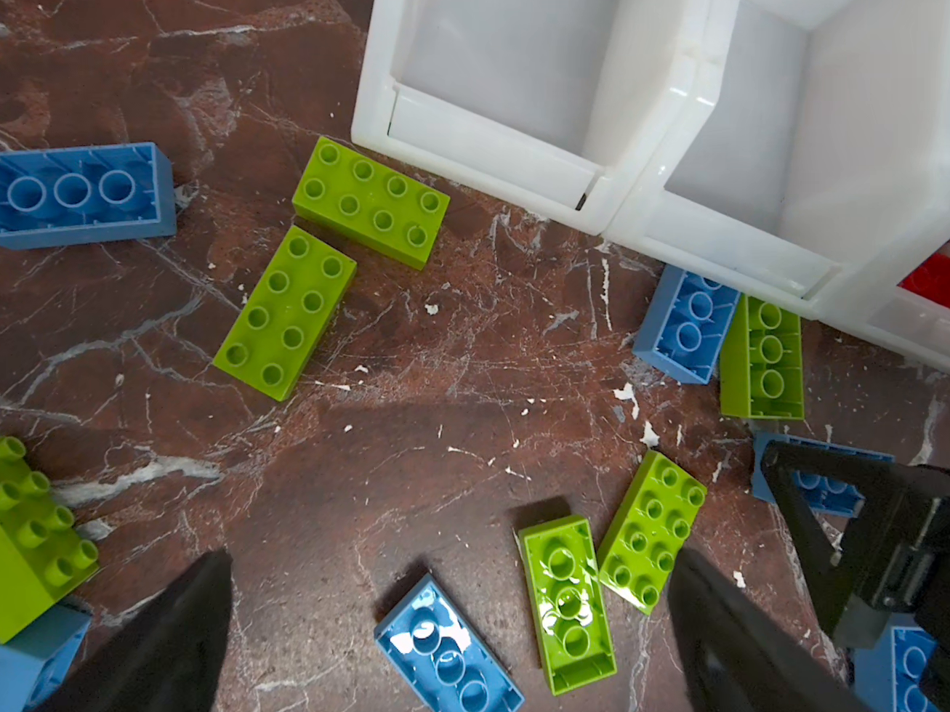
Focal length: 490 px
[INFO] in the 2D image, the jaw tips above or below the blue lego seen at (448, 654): Above.
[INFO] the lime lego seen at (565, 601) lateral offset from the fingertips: 5.6 centimeters right.
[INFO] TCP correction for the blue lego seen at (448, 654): 0.2 centimeters right, 13.6 centimeters down.
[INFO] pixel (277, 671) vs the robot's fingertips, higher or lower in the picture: Lower.
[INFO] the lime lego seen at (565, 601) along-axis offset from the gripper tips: 8.2 centimeters.
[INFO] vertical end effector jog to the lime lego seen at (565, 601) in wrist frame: 12.9 centimeters down.
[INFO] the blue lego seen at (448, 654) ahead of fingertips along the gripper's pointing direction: 6.5 centimeters.
